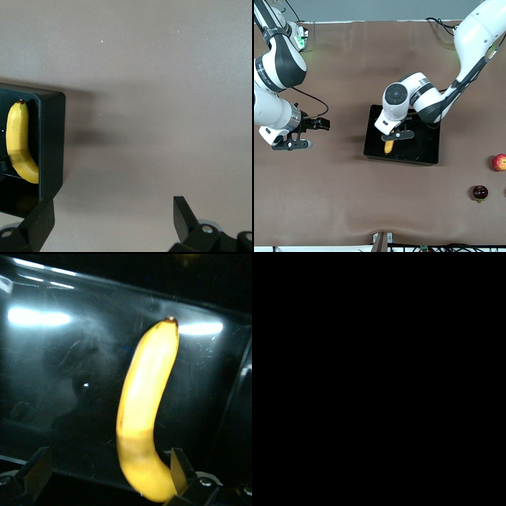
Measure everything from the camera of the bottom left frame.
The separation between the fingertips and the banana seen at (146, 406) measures five centimetres.
